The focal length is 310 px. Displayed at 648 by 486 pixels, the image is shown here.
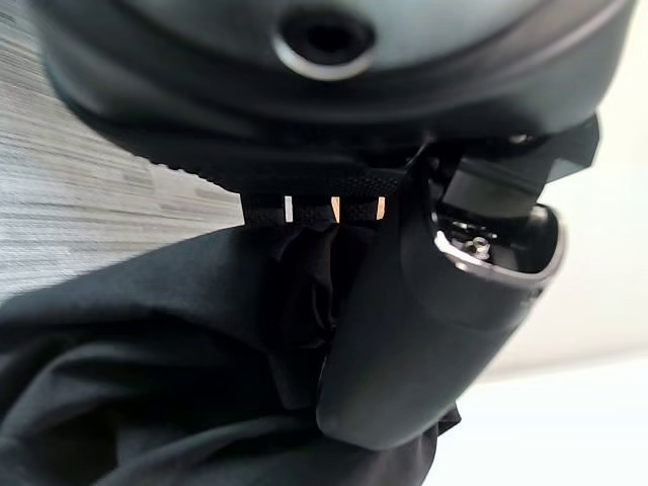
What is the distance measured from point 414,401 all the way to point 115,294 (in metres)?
0.087

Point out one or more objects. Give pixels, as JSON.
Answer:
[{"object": "black cloth", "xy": [153, 405]}]

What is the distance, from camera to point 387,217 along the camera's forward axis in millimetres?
68

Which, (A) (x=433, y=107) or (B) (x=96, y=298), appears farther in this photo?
(B) (x=96, y=298)

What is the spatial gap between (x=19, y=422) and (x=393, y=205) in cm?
11.1

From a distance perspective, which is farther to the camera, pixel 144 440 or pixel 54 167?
pixel 54 167

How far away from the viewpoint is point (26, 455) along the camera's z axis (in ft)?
0.256

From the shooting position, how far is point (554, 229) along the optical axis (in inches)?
2.31

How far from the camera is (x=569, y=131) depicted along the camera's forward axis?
5.6 centimetres

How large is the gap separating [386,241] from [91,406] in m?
0.089

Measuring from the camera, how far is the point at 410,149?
0.060m

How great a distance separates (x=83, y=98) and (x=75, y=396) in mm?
77

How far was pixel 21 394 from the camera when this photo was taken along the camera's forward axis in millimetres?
83

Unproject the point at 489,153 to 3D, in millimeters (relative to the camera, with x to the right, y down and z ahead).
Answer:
(27, -18, 55)

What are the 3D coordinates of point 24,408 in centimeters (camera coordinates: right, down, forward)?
(-8.3, 4.1, 7.9)

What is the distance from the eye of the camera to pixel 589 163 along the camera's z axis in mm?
60

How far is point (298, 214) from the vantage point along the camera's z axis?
114 millimetres

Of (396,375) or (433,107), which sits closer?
(433,107)
